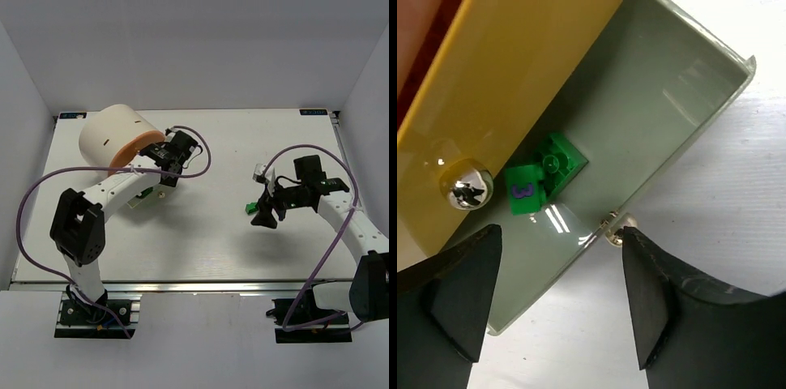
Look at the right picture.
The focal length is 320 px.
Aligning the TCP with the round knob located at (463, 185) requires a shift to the left.
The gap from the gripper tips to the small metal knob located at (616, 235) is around 6.0 cm.
